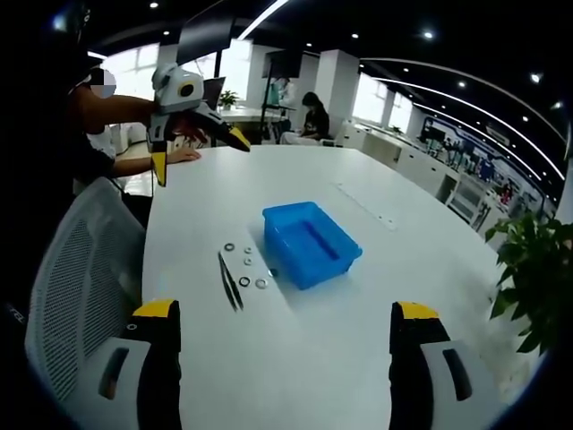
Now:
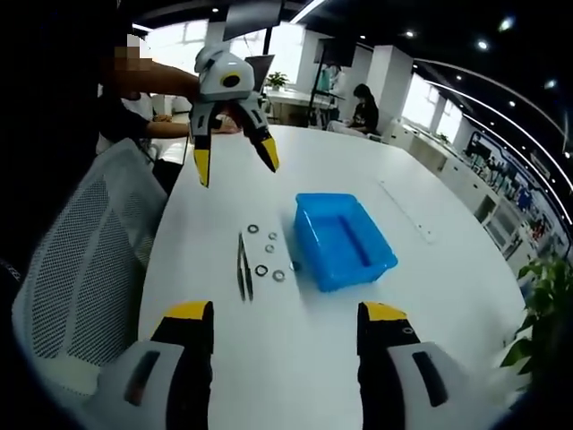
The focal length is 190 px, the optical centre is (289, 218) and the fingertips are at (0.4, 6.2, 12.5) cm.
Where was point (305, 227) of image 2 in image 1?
[275, 237]
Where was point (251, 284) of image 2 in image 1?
[238, 295]
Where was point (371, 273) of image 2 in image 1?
[341, 266]
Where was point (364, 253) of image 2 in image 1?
[332, 249]
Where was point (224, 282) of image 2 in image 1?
[215, 298]
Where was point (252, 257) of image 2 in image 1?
[233, 271]
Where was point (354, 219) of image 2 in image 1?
[318, 222]
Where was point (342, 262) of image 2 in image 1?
[313, 261]
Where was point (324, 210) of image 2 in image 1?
[289, 219]
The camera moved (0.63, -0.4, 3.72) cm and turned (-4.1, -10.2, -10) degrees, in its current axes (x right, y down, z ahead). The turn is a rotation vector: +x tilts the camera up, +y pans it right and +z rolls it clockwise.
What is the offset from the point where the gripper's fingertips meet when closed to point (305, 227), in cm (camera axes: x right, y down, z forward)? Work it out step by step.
Same point in image 1: (275, 237)
Lens distortion: small
Corrected for the turn = (275, 237) rotated by (4.1, 10.2, 10) degrees = (307, 224)
Shift in y = 224 − 227 = -3 px, too small to triangulate
Depth ≈ 29.3 cm
Right of the camera = (x − centre x) × depth / focal length = (305 − 289) × 29.3 / 190 = 2.5 cm
Down from the camera = (y − centre y) × depth / focal length = (227 − 218) × 29.3 / 190 = 1.4 cm
From the fingertips = (right, down, depth) − fingertips = (2.5, 1.4, 29.3) − (0.4, 6.2, 12.5) = (2.1, -4.8, 16.8) cm
Between the fingers? no
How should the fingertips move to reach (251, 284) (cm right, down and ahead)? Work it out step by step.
Same point in image 1: (238, 295)
Lens distortion: too large to triangulate
Depth ≈ 24.3 cm
Right of the camera ≈ -5.1 cm
Down from the camera ≈ 9.0 cm
From the fingertips = (right, down, depth) − fingertips = (-5.1, 9.0, 24.3) − (0.4, 6.2, 12.5) = (-5.5, 2.8, 11.8) cm
Between the fingers? no
